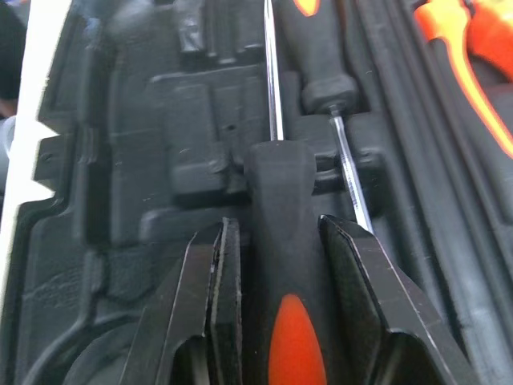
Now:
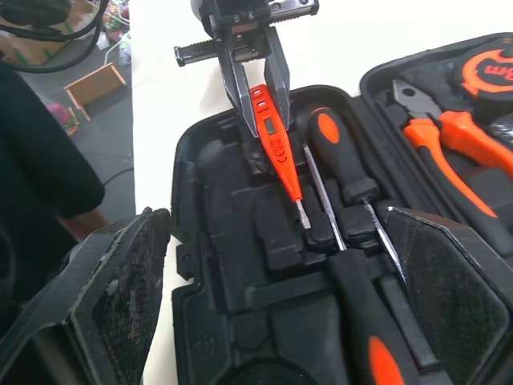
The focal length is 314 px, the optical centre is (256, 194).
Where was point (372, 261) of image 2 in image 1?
[323, 200]
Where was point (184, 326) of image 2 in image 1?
[29, 259]
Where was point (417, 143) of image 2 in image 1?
[431, 33]
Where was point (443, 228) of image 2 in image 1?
on the gripper
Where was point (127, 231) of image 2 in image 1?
on the gripper
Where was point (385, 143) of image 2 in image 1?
[383, 26]
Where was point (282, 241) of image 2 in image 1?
[199, 153]
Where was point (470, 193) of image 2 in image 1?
[493, 119]
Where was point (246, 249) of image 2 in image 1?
[155, 158]
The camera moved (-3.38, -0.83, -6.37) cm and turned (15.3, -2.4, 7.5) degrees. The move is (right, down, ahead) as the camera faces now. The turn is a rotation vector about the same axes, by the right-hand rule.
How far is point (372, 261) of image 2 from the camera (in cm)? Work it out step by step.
Same point in image 1: (323, 200)
Lens distortion: small
Corrected for the turn = (323, 200) rotated by (-15.3, 2.4, -7.5) degrees = (346, 276)
Parallax in x = 346 − 372 = -26 px
Pixels from centre = 346 − 256 = 90 px
Depth = (focal length × move right − pixels from centre × move ahead) / parallax = (314 × (-3.38) − 90 × (-6.37)) / (-26) = (-1061.32 − (-573.3)) / (-26) = -488.02 / (-26) = 18.8 cm
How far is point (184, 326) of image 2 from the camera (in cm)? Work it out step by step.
Same point in image 1: (29, 259)
Lens distortion: small
Corrected for the turn = (29, 259) rotated by (-15.3, 2.4, -7.5) degrees = (42, 382)
Parallax in x = 42 − 184 = -142 px
Pixels from centre = 42 − 256 = -214 px
Depth = (focal length × move right − pixels from centre × move ahead) / parallax = (314 × (-3.38) − (-214) × (-6.37)) / (-142) = (-1061.32 − 1363.18) / (-142) = -2424.5 / (-142) = 17.1 cm
